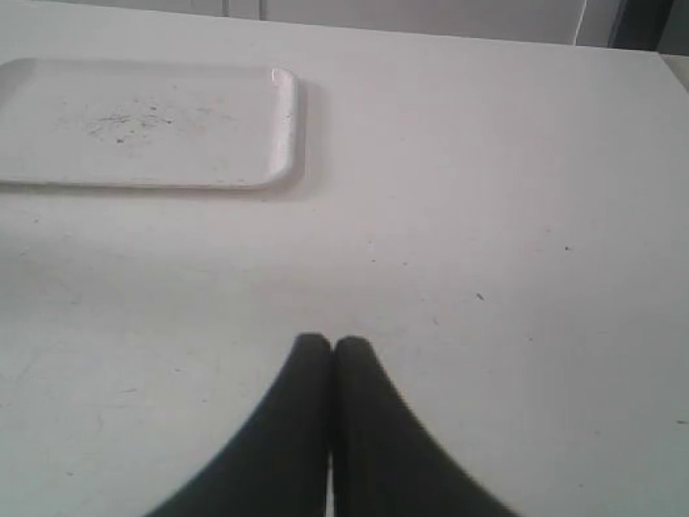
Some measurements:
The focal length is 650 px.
(1) How far into the scene is the spot at [588, 79], counting from the camera (cm)? Round it. Tell me briefly.
Solution: About 61 cm.
(2) Need depth of the spot at [307, 145] from the camera. Use cm. Round it. Tell me briefly.
Solution: Around 49 cm.
(3) Which is closer: the spot at [82, 344], the spot at [121, 40]? Tell me briefly.
Solution: That's the spot at [82, 344].
(4) How far apart, point to point, are the spot at [481, 132] and the spot at [70, 472] (cm)? Round it. Tell me briefly.
Solution: Best guess: 38 cm.
(5) What's the z-distance of the spot at [493, 324] from the camera (cm)? Round it. Tell me briefly.
Solution: Roughly 35 cm from the viewpoint.
(6) Which is nearest the camera out of the spot at [70, 472] and the spot at [481, 132]? Tell me briefly.
Solution: Pretty sure it's the spot at [70, 472].
